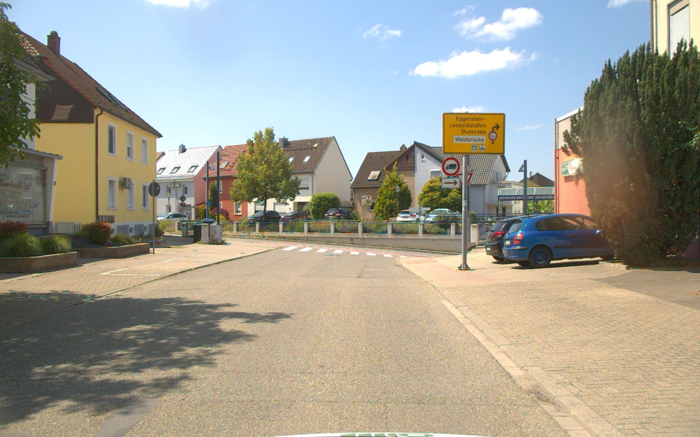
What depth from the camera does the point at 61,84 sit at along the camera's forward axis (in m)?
32.0

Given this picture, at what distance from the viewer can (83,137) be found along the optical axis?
32.0 meters

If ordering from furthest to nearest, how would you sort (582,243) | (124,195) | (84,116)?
(124,195)
(84,116)
(582,243)

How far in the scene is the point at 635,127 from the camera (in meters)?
13.7

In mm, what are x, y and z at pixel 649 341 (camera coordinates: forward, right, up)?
(6871, 3428, -1408)

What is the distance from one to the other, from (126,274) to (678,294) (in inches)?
536

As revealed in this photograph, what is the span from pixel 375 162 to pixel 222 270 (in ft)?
183

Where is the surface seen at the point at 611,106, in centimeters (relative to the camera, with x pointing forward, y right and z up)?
(1403, 609, 246)

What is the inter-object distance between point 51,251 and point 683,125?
1777 centimetres

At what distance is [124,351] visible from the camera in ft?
22.4

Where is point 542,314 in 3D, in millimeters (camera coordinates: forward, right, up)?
(8993, 2854, -1449)

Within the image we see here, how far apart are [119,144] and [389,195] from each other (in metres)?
33.1

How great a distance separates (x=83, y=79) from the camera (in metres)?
37.3

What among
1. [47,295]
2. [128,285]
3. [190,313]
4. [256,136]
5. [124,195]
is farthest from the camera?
[256,136]

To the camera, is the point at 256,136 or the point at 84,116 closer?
the point at 84,116

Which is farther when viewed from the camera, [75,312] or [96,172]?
[96,172]

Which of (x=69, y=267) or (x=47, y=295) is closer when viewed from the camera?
(x=47, y=295)

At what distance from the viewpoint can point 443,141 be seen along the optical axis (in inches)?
720

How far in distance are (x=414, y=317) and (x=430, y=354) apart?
7.94 feet

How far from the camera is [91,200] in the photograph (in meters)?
32.1

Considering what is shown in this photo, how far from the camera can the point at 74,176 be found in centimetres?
3200

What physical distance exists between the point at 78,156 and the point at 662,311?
101ft

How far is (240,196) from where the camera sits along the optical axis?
54.4 meters
